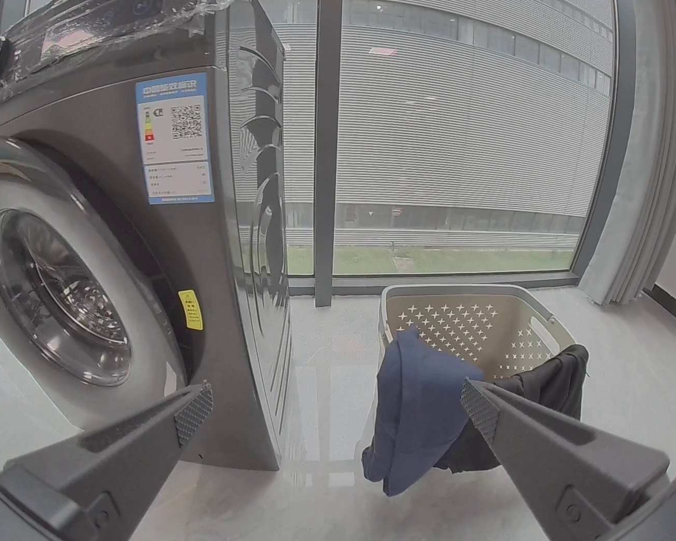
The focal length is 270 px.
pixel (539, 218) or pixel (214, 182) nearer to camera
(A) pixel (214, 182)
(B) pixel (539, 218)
A
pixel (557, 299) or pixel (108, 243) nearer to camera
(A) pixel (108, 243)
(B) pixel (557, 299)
A
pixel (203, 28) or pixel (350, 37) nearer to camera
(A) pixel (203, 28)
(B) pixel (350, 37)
A
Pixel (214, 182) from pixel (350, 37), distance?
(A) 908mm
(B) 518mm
A
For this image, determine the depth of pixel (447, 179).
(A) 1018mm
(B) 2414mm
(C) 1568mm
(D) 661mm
A
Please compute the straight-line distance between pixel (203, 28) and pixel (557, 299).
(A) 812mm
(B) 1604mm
B
